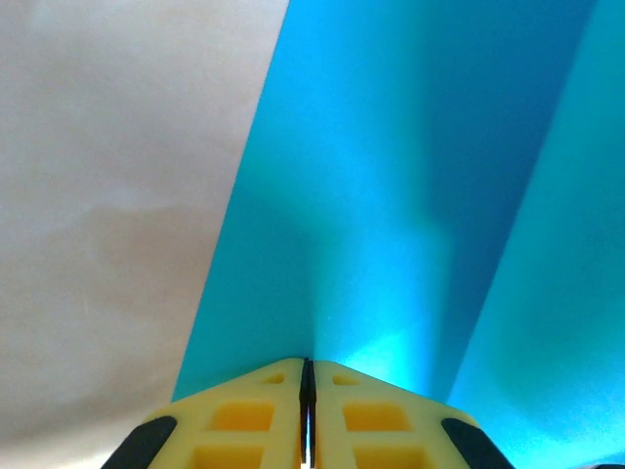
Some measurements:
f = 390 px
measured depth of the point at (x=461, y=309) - 10 cm
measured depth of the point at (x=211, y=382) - 8 cm
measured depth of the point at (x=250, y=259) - 7 cm
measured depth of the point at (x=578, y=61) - 8 cm
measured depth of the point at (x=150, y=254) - 6 cm
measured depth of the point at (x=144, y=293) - 7 cm
